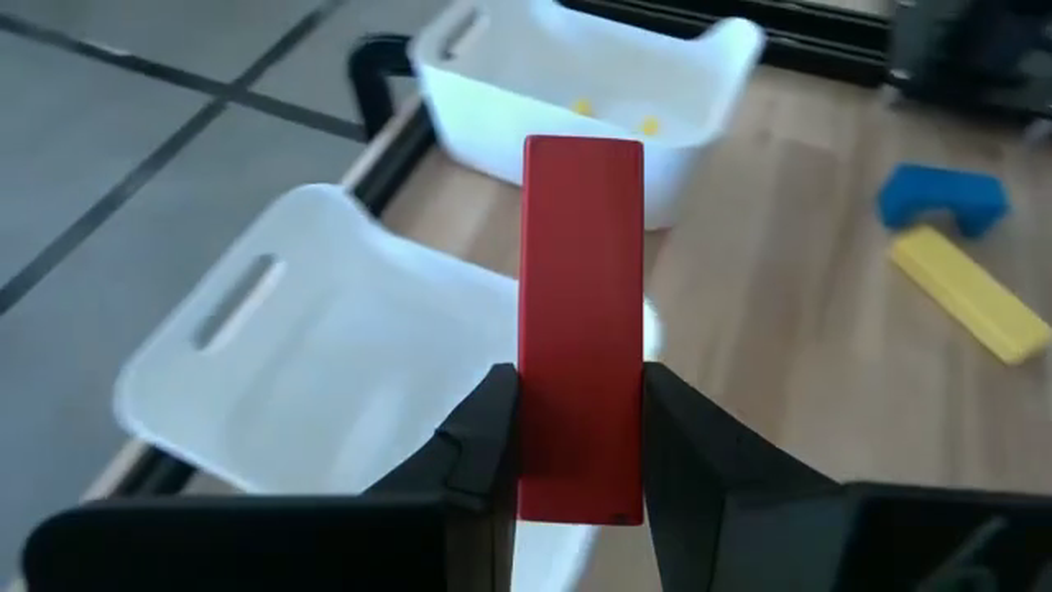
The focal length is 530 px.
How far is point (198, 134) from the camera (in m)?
1.730
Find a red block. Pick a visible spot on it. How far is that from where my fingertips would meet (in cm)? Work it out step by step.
Where the fingertips would meet: pixel (579, 394), depth ≈ 11.0 cm
Red block: pixel (582, 175), depth ≈ 10.6 cm
Ahead = object depth - fingertip depth = 10.6 - 11.0 = -0.4 cm
Right of the fingertips ≈ 0.0 cm
Down from the fingertips ≈ -4.4 cm
Distance = √(ahead² + right² + down²) = √((-0.4)² + 0.0² + (-4.4)²) = 4.4 cm
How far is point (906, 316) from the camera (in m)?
0.314
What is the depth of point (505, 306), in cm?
28.1
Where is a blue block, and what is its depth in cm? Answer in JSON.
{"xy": [922, 189], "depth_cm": 33.5}
